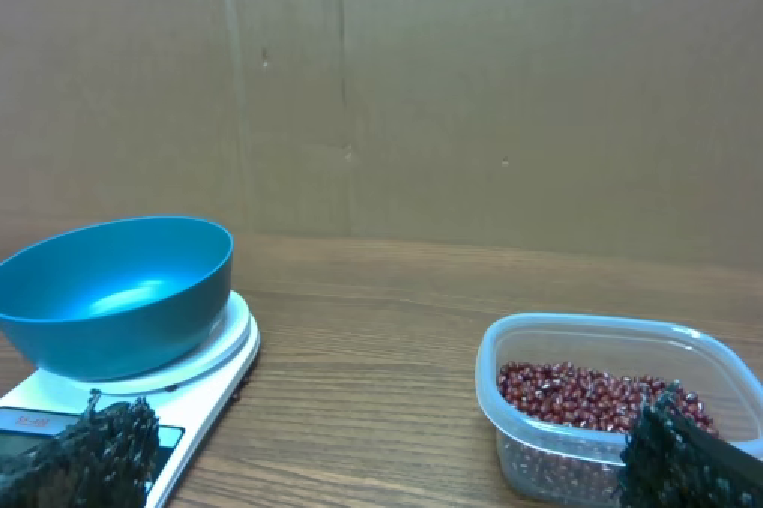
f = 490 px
the scale at (212,364) offset left or right of the fingertips (centimeters; use signs: + is right): -13.6
tool tip to the tub at (744,387) (centimeters): 27.8
the bowl at (107,299) sideways correction (centimeters; use signs: + is right): -24.8
end effector advance needed to reach the scale at (212,364) (centimeters): 21.8
forward gap from the gripper tips along the gripper's axis to the bowl at (107,299) (centimeters): 28.6
